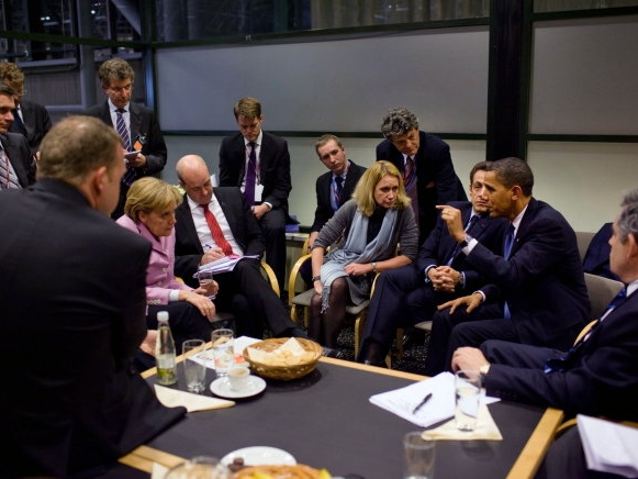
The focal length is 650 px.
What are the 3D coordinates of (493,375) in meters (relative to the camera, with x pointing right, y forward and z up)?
(0.56, 2.13, -0.44)

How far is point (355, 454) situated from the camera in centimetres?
177

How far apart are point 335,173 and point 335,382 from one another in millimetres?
2650

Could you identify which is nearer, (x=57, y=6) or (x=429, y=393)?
(x=429, y=393)

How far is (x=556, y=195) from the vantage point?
4.65 m

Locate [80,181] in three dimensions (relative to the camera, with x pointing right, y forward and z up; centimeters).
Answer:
(-61, 167, 15)

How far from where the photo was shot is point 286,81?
550 cm

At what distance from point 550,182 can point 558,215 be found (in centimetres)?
164

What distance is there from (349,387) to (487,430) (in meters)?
0.52

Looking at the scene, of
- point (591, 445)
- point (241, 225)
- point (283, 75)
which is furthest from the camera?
point (283, 75)

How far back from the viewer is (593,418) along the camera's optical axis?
5.92 feet

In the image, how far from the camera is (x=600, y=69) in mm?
4384

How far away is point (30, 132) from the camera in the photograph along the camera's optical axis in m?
4.35

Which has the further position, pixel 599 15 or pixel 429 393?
pixel 599 15

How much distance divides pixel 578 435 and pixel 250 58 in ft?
14.6

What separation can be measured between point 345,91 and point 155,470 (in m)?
4.11

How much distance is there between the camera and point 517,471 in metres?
1.68

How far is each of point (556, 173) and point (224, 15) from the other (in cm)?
313

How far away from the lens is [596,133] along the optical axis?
4.47 metres

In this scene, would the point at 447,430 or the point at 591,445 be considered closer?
the point at 591,445

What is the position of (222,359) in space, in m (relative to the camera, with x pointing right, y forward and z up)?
(-0.34, 2.29, -0.42)

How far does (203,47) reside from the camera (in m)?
5.80

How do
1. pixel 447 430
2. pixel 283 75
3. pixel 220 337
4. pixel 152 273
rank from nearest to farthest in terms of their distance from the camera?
pixel 447 430 < pixel 220 337 < pixel 152 273 < pixel 283 75
